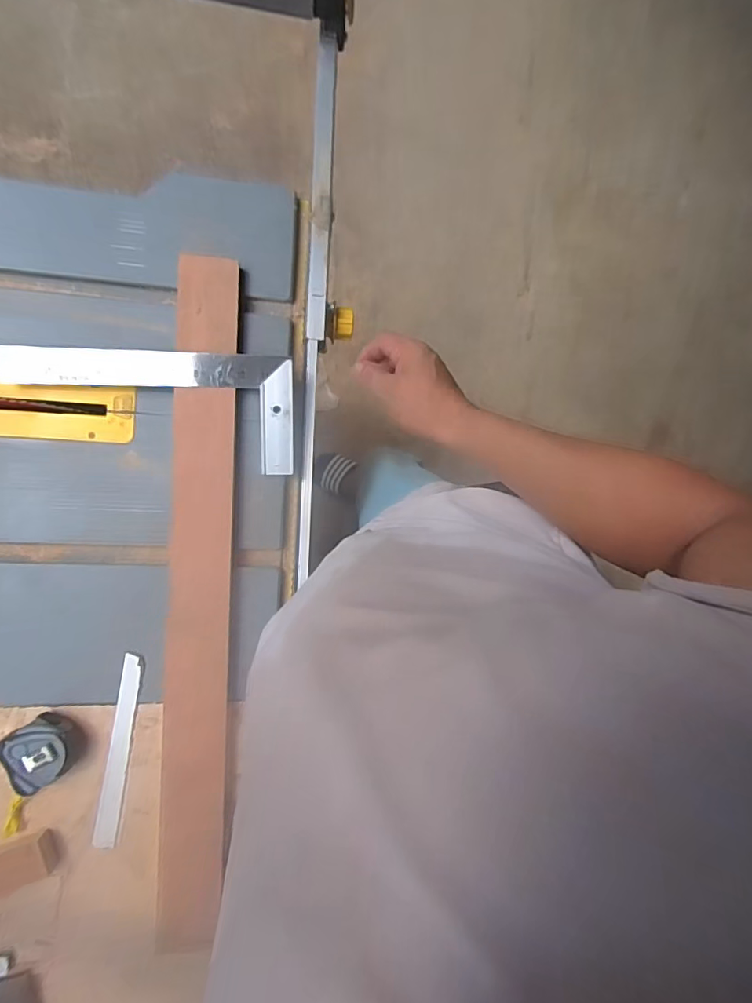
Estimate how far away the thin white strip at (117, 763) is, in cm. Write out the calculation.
Endpoints: (135, 655), (103, 850)
Physical span ≈ 21.7 cm
Span in the image = √((135 - 103)² + (850 - 655)²) = 198 px
Focal length ≈ 490 px
Depth = focal length × physical span / span in the image = 490 × 21.7 / 198 = 53.7 cm
